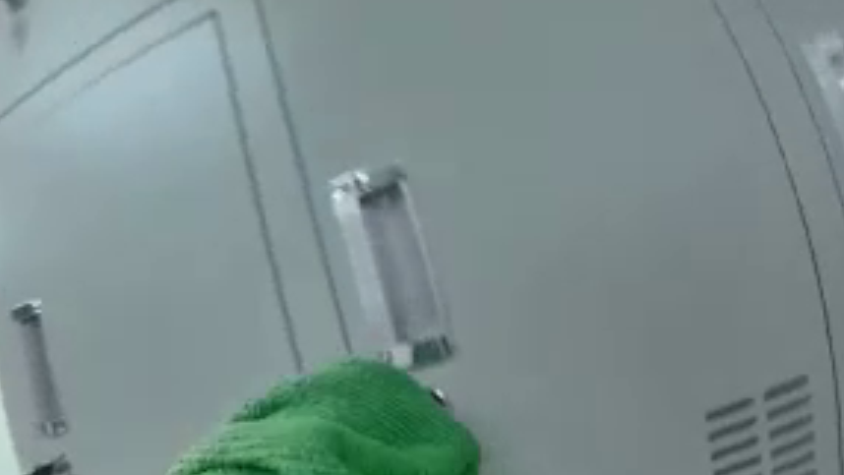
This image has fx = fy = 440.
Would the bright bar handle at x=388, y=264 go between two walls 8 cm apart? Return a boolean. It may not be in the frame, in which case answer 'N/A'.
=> True
